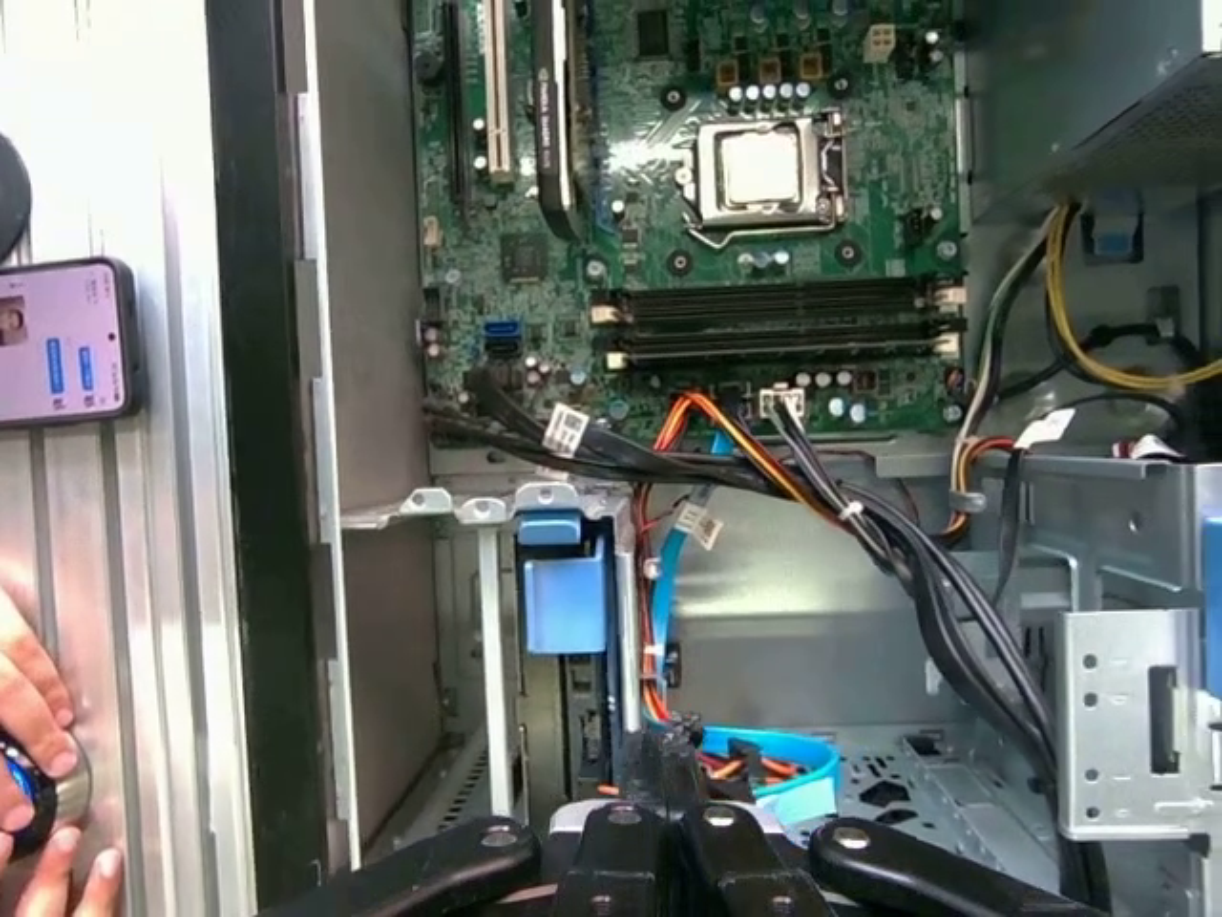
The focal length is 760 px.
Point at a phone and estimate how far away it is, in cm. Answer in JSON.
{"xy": [69, 342], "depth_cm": 37.1}
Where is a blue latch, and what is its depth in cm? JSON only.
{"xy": [566, 591], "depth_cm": 21.2}
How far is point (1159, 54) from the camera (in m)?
0.21
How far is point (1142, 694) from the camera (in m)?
0.20
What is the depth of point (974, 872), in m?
0.10
